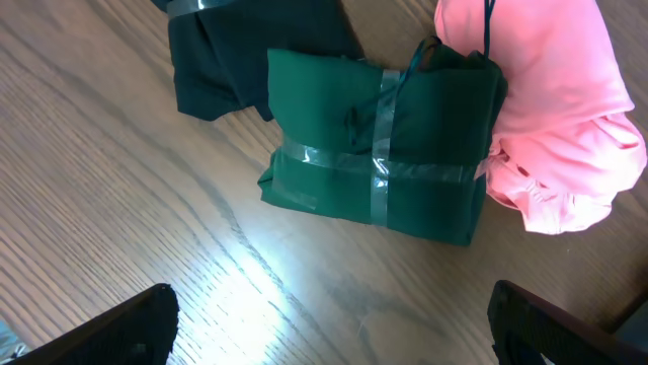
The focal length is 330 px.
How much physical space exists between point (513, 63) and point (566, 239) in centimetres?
16.3

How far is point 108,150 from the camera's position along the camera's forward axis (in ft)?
0.964

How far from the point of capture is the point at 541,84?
0.236 m

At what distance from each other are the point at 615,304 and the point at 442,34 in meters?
0.277

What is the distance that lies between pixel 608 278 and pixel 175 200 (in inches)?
15.21

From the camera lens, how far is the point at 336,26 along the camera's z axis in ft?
0.860

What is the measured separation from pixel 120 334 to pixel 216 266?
0.229m

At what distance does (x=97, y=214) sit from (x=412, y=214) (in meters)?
0.274

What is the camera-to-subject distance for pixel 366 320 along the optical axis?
0.286 metres

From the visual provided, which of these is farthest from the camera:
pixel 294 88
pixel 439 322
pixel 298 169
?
pixel 439 322

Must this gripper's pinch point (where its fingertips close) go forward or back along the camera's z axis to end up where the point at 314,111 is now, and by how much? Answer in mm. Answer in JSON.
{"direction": "forward", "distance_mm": 125}

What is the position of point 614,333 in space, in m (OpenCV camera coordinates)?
(0.250, 0.130, 0.283)

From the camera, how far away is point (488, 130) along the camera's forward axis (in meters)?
0.232

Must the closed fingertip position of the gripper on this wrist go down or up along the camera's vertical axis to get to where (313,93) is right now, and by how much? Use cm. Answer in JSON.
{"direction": "up", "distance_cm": 9.3}

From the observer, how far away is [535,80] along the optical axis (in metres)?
0.237

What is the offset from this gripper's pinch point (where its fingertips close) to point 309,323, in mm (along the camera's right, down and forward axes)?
(-14, 89, 192)

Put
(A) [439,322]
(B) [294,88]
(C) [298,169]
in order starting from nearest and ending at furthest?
(B) [294,88] < (C) [298,169] < (A) [439,322]

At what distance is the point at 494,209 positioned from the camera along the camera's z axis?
0.287 meters

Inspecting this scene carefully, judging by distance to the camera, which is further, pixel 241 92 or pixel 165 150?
pixel 165 150

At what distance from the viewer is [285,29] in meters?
0.254

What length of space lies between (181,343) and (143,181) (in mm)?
147

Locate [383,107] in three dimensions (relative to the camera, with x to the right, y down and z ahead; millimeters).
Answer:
(40, -53, 233)

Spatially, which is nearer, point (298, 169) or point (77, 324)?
point (298, 169)

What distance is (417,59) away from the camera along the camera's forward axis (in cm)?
23.4

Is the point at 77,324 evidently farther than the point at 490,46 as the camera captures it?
Yes

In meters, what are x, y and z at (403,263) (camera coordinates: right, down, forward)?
(0.067, 0.070, 0.287)

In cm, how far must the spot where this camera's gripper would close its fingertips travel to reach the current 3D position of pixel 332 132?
14.6
